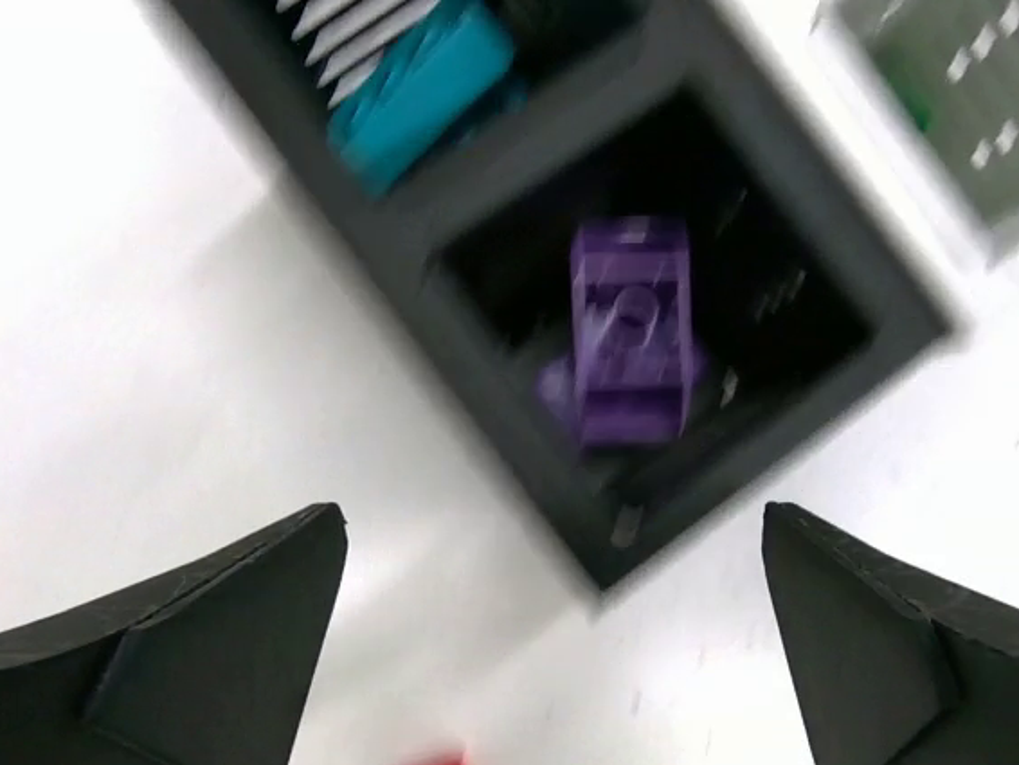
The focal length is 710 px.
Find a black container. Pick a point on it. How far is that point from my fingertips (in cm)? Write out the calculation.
Where the fingertips would meet: pixel (548, 519), depth ≈ 14.9 cm
Black container: pixel (652, 116), depth ≈ 16.5 cm
Ahead = object depth - fingertip depth = 16.5 - 14.9 = 1.6 cm
Right of the fingertips ≈ 2.4 cm
Down from the fingertips ≈ -9.3 cm
Straight-line distance = √(ahead² + right² + down²) = √(1.6² + 2.4² + (-9.3)²) = 9.7 cm
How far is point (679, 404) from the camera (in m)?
0.209
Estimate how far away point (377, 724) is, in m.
0.277
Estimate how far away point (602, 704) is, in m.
0.284
